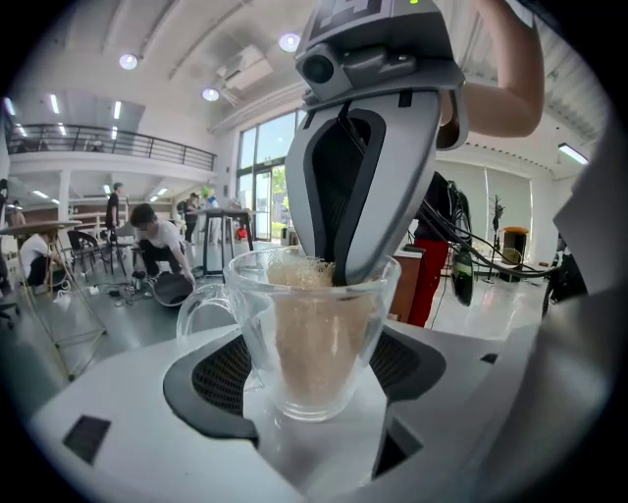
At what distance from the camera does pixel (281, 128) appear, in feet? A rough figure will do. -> 13
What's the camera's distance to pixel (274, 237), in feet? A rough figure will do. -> 15
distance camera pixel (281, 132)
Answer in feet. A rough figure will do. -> 13
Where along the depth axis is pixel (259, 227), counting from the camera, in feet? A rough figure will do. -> 16
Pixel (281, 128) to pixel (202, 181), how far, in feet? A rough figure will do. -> 12
